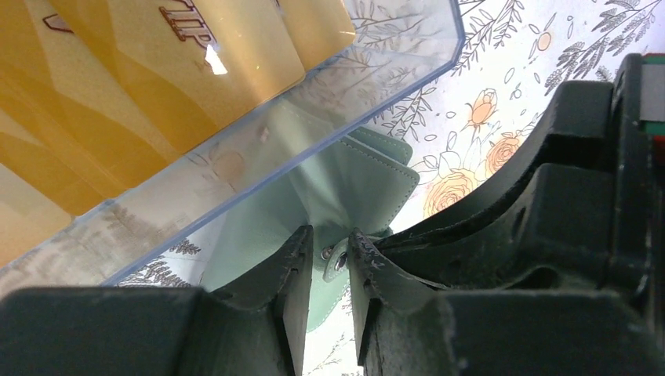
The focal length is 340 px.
Q1. Pick the nearer of pixel x=277, y=265 and pixel x=280, y=356.
A1. pixel x=280, y=356

Q2. How far back from the lens is pixel x=274, y=236?
A2. 5.9 inches

Q3. depth from camera for pixel x=246, y=313
A3. 1.7 inches

